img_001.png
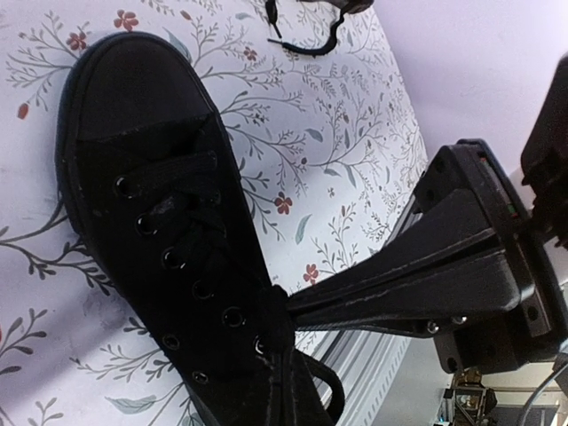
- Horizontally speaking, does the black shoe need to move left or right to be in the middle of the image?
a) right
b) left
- a
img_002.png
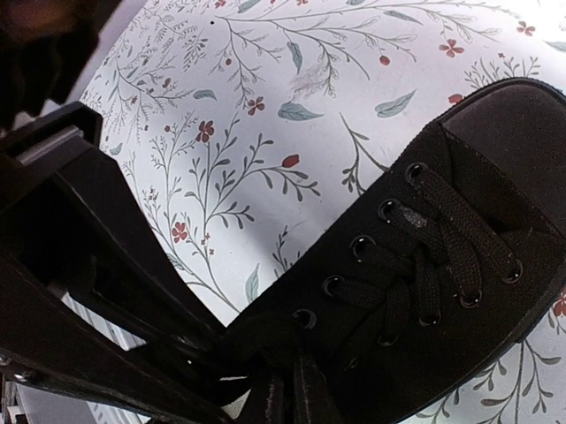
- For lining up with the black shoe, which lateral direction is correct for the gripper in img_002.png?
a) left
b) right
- b
